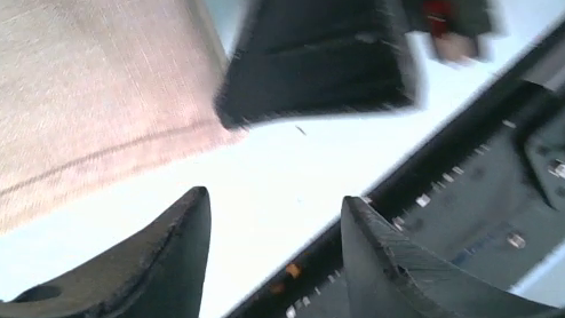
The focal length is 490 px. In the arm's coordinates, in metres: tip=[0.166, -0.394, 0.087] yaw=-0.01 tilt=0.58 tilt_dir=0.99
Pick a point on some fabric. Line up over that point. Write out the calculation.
Fabric: pixel (8, 68)
Going straight down, the gripper lands at: (212, 116)
Gap right in the image ≈ -0.079 m
Gap up in the image ≈ 0.029 m
Image right, in the arm's axes = (cos(yaw), sin(yaw)) = (cos(-0.01), sin(-0.01)) = (1.000, -0.010)
Image up, in the arm's axes = (-sin(yaw), cos(yaw)) = (0.010, 1.000)
Move = gap right × image right + gap up × image up = -0.079 × (1.000, -0.010) + 0.029 × (0.010, 1.000) = (-0.079, 0.030) m
Goal = tip + move = (0.166, -0.394) + (-0.079, 0.030) = (0.087, -0.364) m
Distance to move = √((-0.079)² + 0.030²) = 0.085 m
Lined up already (within 0.02 m)? 0.085 ≥ 0.02, so no
